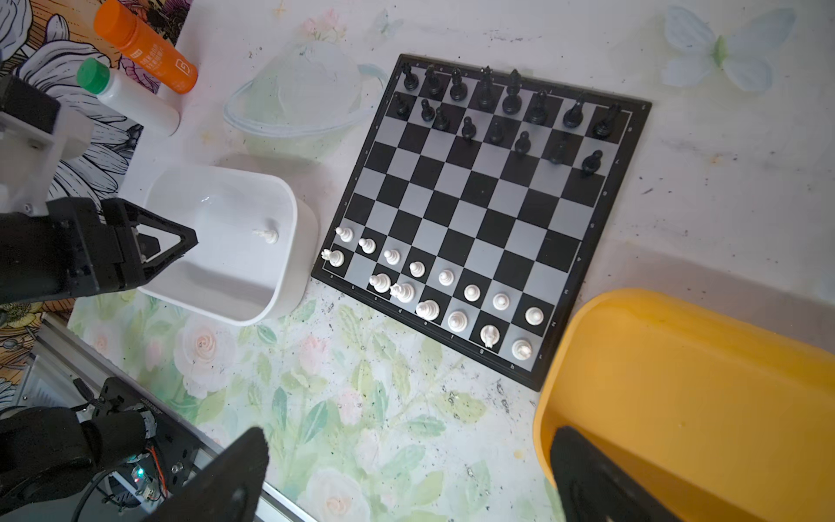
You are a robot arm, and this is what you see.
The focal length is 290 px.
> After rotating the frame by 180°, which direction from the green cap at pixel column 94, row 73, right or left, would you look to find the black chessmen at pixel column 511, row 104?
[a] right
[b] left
[b] left
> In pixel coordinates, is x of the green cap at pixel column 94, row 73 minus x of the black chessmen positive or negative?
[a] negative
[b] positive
[a] negative
